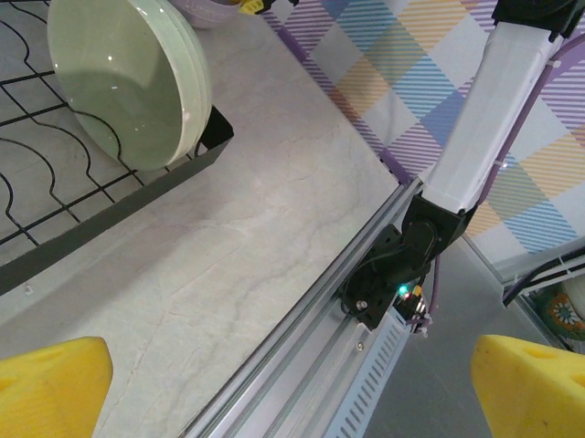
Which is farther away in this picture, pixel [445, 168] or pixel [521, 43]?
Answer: pixel [445, 168]
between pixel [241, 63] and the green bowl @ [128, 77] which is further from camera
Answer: pixel [241, 63]
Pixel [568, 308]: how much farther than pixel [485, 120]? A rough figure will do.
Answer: roughly 346 mm
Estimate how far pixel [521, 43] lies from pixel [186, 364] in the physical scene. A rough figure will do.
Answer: roughly 423 mm
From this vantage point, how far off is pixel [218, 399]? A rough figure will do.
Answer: roughly 316 mm
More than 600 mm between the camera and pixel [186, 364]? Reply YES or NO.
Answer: NO
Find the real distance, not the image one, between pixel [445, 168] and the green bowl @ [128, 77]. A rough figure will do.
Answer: roughly 353 mm
